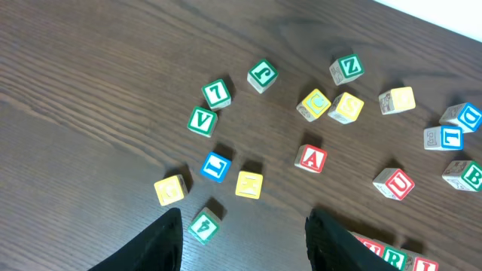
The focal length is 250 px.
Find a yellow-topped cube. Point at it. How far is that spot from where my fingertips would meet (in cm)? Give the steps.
Where the fingertips would meet: pixel (240, 222), depth ≈ 9.5 cm
Yellow-topped cube: pixel (347, 106), depth ≈ 32.1 cm
Forward = object depth − fingertip depth = 32.1 − 9.5 = 22.6 cm
Right of the fingertips ≈ 13.9 cm
Down from the fingertips ≈ -7.2 cm
Distance = √(forward² + right² + down²) = √(22.6² + 13.9² + (-7.2)²) = 27.5 cm
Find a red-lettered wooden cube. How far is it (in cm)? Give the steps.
Position in the image: (394, 184)
Opposite edges: (383, 194), (404, 173)
Apparent span = √((404 − 383)² + (194 − 173)²) = 30 px
Actual span ≈ 3.9 cm
Distance = focal length × actual span / apparent span = 250 × 3.9 / 30 = 32.5 cm
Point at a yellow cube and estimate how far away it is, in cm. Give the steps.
Position in the image: (250, 180)
Opposite edges: (237, 182), (260, 187)
Apparent span = √((260 − 237)² + (187 − 182)²) = 24 px
Actual span ≈ 3.0 cm
Distance = focal length × actual span / apparent span = 250 × 3.0 / 24 = 31.2 cm
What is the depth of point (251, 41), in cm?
36.0
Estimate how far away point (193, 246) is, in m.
0.325
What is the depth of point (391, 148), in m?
0.349
